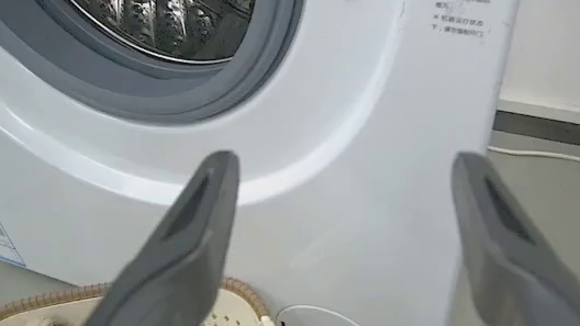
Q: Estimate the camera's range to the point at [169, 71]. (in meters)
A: That's 0.522 m.
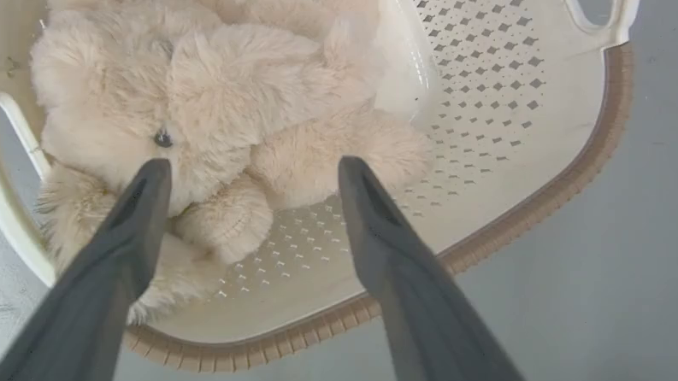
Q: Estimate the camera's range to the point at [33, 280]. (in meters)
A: That's 0.303 m.
